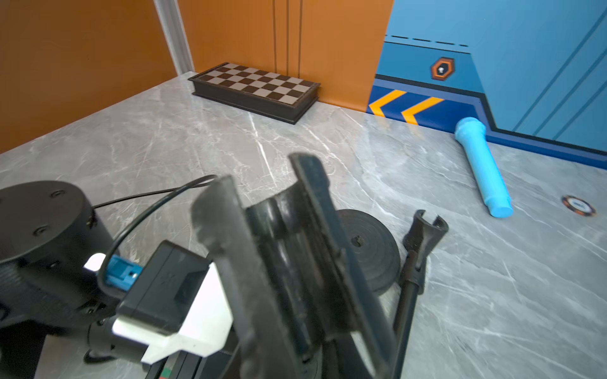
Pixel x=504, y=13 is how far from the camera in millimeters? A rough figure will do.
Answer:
382 mm
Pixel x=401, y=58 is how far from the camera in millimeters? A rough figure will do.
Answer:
480 mm
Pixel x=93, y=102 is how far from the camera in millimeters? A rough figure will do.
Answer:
528 mm
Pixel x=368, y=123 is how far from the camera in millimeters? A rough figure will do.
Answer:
510 mm
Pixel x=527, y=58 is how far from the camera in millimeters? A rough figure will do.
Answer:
403 mm
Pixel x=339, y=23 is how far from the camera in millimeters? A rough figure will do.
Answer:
486 mm
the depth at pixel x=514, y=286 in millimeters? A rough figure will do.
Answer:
257 mm
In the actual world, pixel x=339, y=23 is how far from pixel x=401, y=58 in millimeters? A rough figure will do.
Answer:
160 mm
